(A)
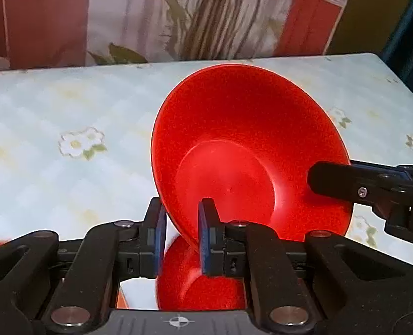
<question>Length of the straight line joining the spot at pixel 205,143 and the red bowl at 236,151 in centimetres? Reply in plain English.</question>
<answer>Between the spot at pixel 205,143 and the red bowl at 236,151, the distance is 2.0 cm.</answer>
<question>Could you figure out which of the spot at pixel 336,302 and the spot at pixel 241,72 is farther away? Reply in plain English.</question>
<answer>Of the spot at pixel 336,302 and the spot at pixel 241,72, the one with the larger depth is the spot at pixel 241,72.</answer>
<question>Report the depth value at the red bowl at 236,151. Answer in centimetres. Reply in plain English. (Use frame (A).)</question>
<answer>Relative to the camera, the red bowl at 236,151 sits at a depth of 22.0 cm.</answer>
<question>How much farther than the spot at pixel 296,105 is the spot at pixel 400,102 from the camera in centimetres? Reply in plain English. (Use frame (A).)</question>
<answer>The depth offset of the spot at pixel 400,102 relative to the spot at pixel 296,105 is 31.2 cm.</answer>
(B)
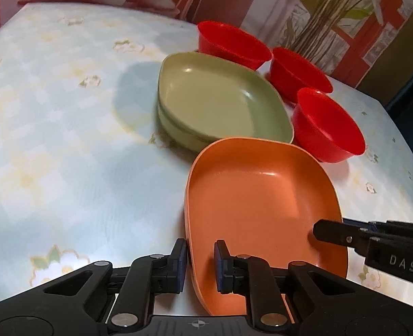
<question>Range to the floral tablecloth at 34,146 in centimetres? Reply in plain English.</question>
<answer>The camera is separated from the floral tablecloth at 34,146 by 18.4 cm.</answer>
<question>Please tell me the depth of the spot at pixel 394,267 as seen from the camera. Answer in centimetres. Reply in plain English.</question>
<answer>The spot at pixel 394,267 has a depth from the camera of 12.3 cm.</answer>
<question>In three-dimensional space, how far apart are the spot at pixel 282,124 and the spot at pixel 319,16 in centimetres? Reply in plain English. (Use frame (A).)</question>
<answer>In the real scene, the spot at pixel 282,124 and the spot at pixel 319,16 are separated by 39.5 cm, point to point.</answer>
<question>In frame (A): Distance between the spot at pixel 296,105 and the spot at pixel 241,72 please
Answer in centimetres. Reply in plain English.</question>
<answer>Measured in 3D, the distance from the spot at pixel 296,105 to the spot at pixel 241,72 is 3.8 cm.</answer>
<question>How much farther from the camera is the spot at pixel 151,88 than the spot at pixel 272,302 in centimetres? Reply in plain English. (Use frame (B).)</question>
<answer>The range offset of the spot at pixel 151,88 beyond the spot at pixel 272,302 is 21.3 cm.</answer>
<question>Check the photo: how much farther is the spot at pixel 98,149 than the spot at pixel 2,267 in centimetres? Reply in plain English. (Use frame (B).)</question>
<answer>Taking the spot at pixel 2,267 as the reference, the spot at pixel 98,149 is farther away by 8.5 cm.</answer>
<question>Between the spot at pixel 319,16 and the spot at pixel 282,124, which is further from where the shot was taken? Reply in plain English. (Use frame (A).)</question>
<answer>Of the two, the spot at pixel 282,124 and the spot at pixel 319,16, the farther is the spot at pixel 319,16.</answer>
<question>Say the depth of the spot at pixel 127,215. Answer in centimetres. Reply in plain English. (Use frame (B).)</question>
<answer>The spot at pixel 127,215 lies at roughly 18.3 cm from the camera.</answer>
